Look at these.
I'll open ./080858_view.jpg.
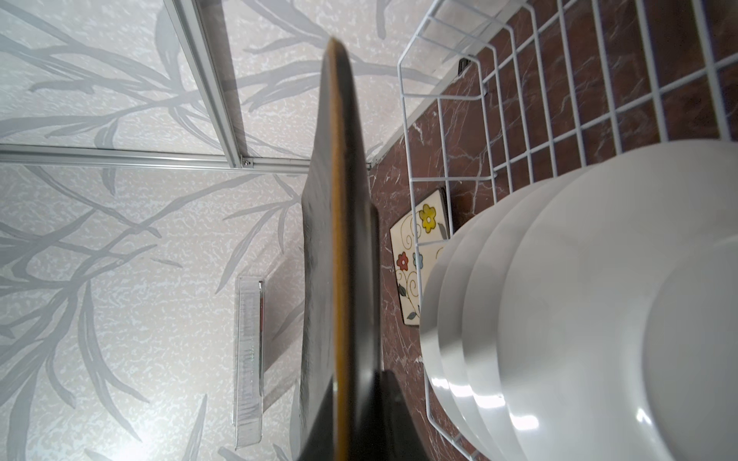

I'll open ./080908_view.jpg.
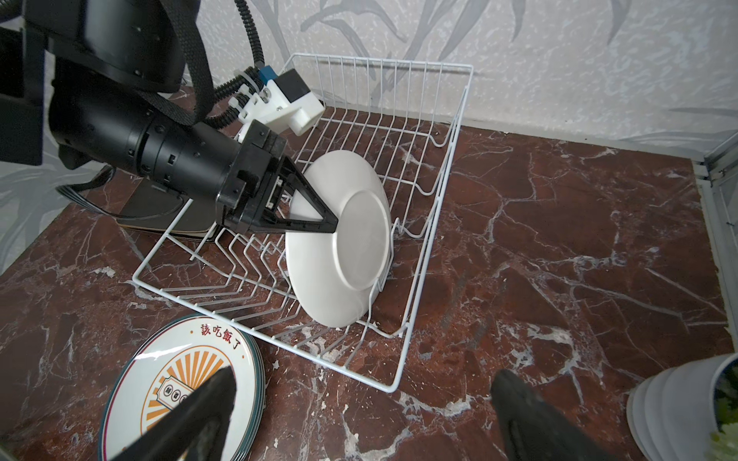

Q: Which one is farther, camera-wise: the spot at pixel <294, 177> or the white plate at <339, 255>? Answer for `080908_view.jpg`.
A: The white plate at <339, 255>.
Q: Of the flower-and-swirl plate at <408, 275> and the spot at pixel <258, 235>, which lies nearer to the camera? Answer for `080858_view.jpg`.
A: The flower-and-swirl plate at <408, 275>.
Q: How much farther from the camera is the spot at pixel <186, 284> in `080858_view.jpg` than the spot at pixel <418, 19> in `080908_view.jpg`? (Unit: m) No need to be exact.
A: 0.24 m.
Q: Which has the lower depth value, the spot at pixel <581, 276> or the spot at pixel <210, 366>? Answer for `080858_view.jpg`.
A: The spot at pixel <581, 276>.
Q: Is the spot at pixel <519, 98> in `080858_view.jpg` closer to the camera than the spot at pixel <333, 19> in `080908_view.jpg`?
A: Yes.
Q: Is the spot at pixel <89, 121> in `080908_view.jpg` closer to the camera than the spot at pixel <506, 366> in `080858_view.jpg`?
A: No.
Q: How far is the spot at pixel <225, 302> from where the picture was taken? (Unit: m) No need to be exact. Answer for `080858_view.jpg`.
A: 0.70 m.
